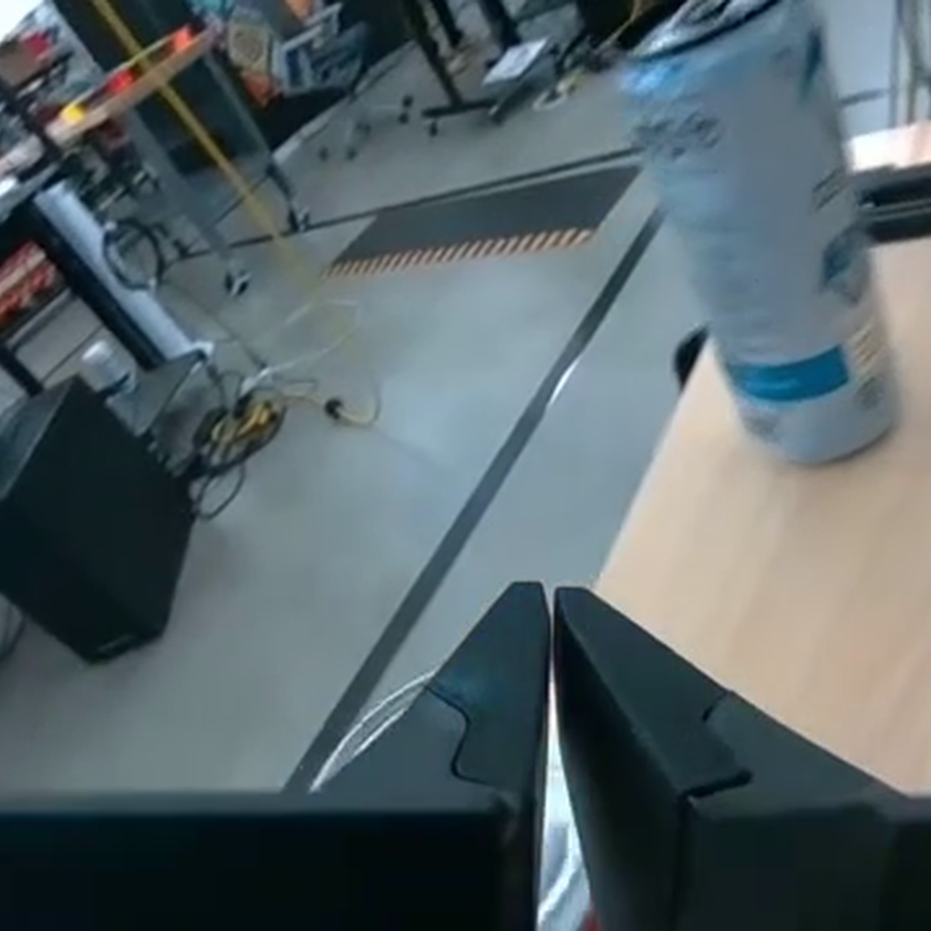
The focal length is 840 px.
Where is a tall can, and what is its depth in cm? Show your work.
Location: (771, 234)
Endpoints: (683, 248), (860, 210)
Size in the image = sqrt((860 - 683)^2 + (248 - 210)^2) = 181 px
Real size ≈ 5.3 cm
Depth = focal length * real size / size in the image = 840 * 5.3 / 181 = 24.6 cm
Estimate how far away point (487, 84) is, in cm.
412.5
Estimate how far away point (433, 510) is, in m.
2.102
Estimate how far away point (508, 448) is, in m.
2.148
